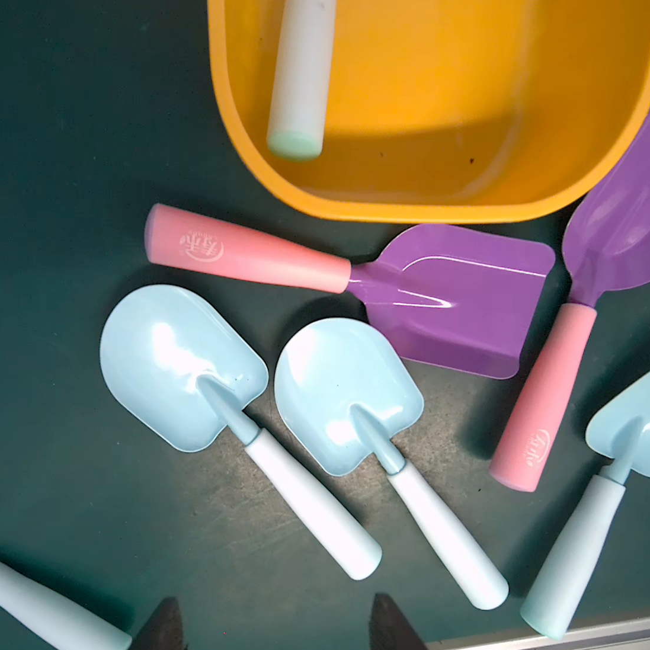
[request] Which vertical rule-of-thirds line is the yellow plastic tub at pixel [494, 90] farther from: left or right?
[reply] Left
[request] Looking at a transparency of this image from the side where it reads correctly, is the light blue plastic shovel at pixel [648, 428] to the right or left?
[reply] Right
[request] Suppose a half-photo thumbnail must exclude the part of the yellow plastic tub at pixel [494, 90]. Which half, left or right, should it show?
[reply] Left
[request] Which side edge, right or left, would the light blue plastic shovel at pixel [648, 428] leave the frame through if it took the longest horizontal path out?
[reply] Left
